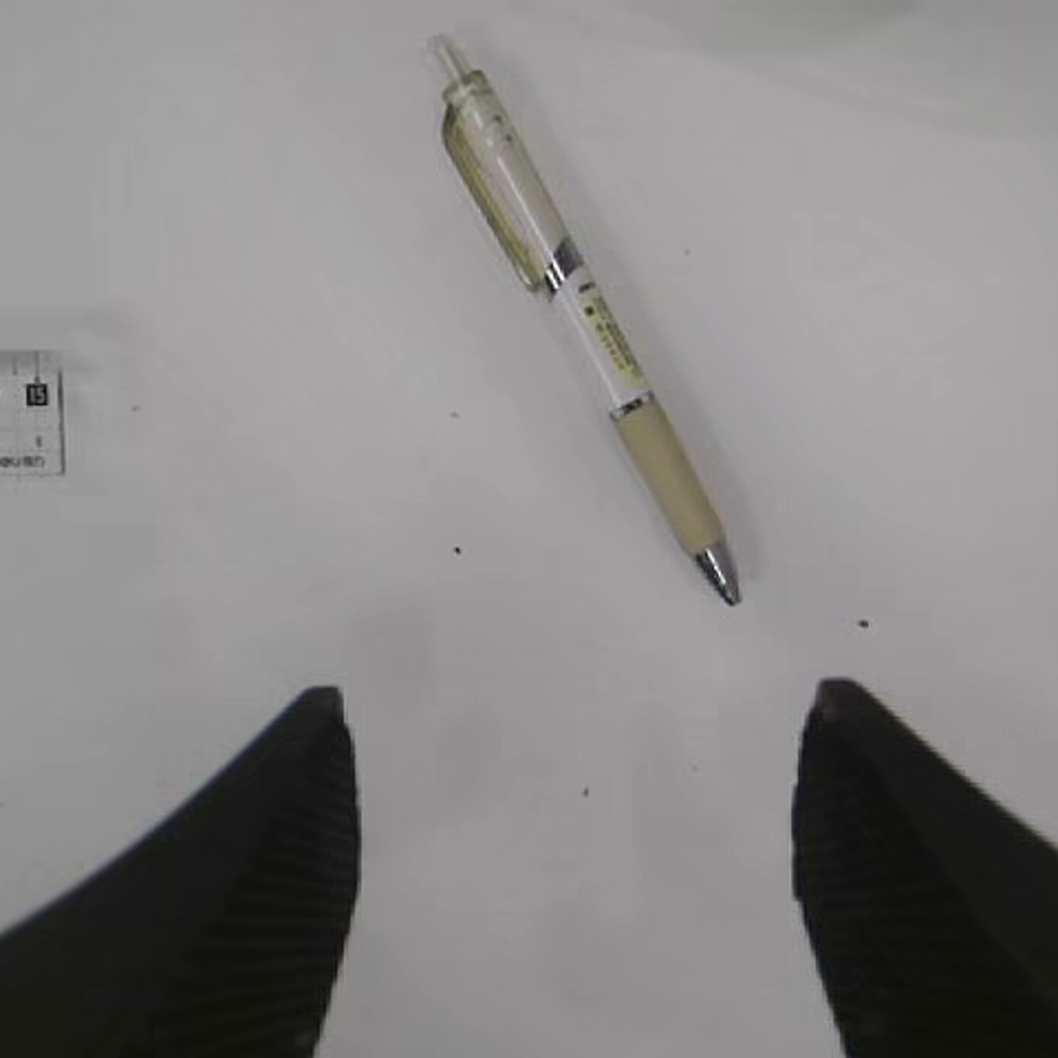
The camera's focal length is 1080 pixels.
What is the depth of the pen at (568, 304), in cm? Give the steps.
True size: about 14.6 cm
Edges: (432, 49), (725, 600)
Size in the image = sqrt((725 - 432)^2 + (600 - 49)^2) = 624 px
Distance = focal length * true size / size in the image = 1080 * 14.6 / 624 = 25.3 cm
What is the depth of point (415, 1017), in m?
0.275
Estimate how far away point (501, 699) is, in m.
0.268
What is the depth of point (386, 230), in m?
0.259
